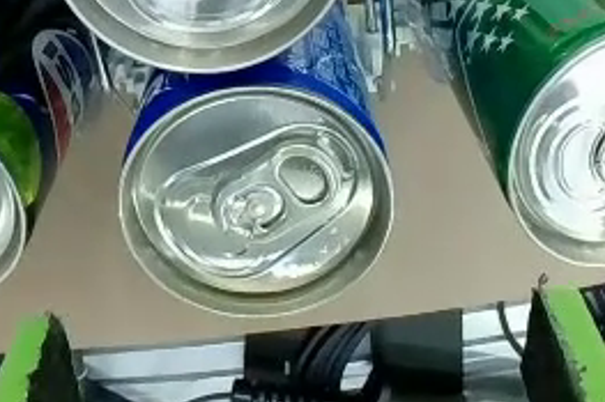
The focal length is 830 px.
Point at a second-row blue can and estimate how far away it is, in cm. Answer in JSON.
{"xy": [254, 184], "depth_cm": 15.2}
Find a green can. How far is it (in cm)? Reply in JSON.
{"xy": [601, 106], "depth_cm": 14.4}
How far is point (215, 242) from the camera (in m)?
0.16
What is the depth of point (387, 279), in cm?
33.3
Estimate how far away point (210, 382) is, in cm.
55.0
